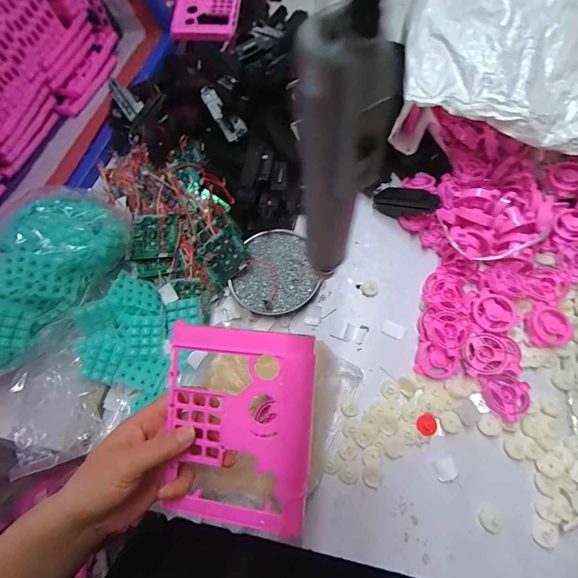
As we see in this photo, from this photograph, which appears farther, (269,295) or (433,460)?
(269,295)

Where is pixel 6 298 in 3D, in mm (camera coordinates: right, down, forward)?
(-346, 12, 388)

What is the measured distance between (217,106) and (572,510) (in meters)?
0.682

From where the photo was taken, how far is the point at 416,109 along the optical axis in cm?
48.4

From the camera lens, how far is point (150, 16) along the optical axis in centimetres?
64.9

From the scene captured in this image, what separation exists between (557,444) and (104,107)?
0.905m

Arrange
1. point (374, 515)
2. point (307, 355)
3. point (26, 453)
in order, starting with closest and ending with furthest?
point (307, 355)
point (374, 515)
point (26, 453)

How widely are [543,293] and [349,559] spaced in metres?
0.394

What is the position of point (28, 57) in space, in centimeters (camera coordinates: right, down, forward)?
(-45.2, -40.2, 54.8)

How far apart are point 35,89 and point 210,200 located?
0.428 meters

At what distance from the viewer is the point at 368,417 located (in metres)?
0.379

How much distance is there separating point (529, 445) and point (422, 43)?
1.737 ft

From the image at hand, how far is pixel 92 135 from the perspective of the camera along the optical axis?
2.002ft

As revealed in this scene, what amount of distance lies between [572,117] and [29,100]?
2.839ft

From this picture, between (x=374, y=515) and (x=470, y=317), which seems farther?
(x=470, y=317)

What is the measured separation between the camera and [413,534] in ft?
1.086

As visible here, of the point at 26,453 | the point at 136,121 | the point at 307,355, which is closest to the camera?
the point at 307,355

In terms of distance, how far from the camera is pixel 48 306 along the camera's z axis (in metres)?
0.410

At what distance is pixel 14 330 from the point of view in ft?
1.293

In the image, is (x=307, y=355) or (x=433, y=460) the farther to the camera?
(x=433, y=460)

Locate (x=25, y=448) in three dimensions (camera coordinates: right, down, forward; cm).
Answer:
(-32.3, 19.6, 38.7)

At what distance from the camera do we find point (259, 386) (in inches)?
10.23

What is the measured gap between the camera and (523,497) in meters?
0.332
